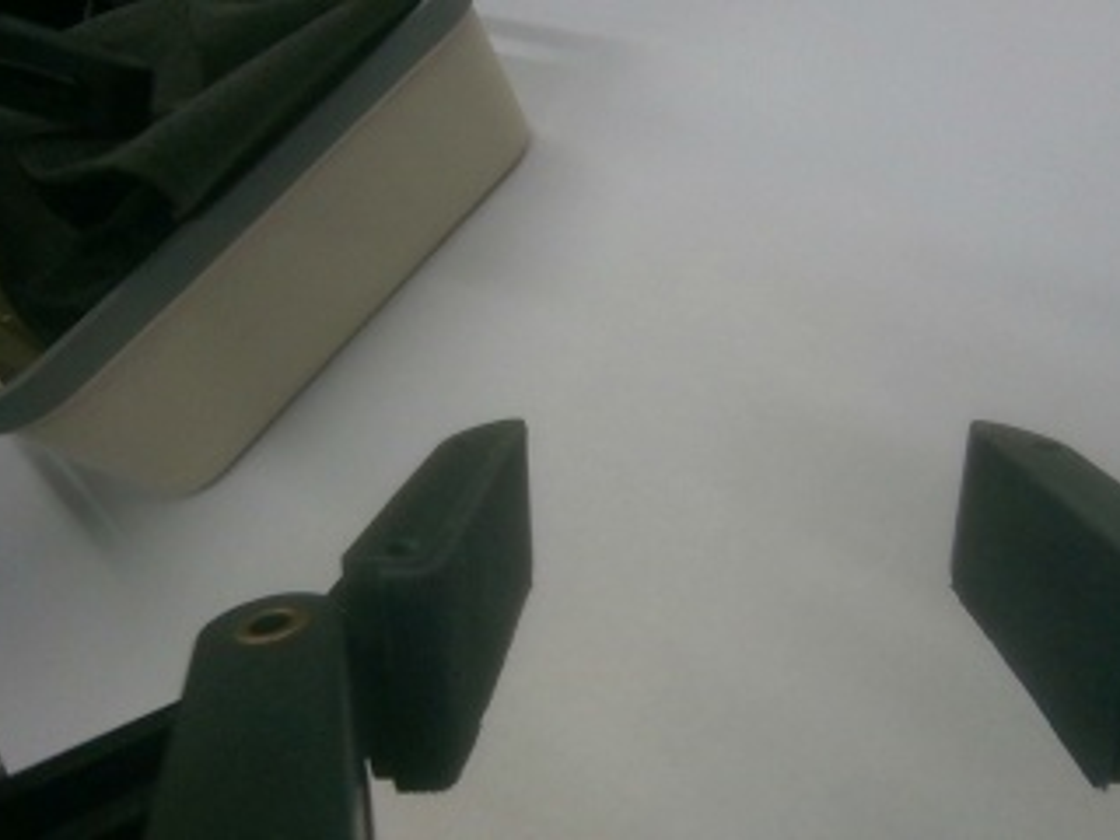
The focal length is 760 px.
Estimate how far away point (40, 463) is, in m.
0.375
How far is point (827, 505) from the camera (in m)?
0.241
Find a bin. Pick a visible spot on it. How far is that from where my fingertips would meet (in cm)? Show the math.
Where the fingertips would meet: pixel (734, 464), depth ~ 11.2 cm
Bin: pixel (285, 299), depth ~ 31.5 cm
Ahead = object depth - fingertip depth = 31.5 - 11.2 = 20.3 cm
Right of the fingertips ~ -17.1 cm
Down from the fingertips ~ -5.7 cm
Distance = sqrt(ahead**2 + right**2 + down**2) = sqrt(20.3**2 + (-17.1)**2 + (-5.7)**2) = 27.1 cm
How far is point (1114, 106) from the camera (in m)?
0.288
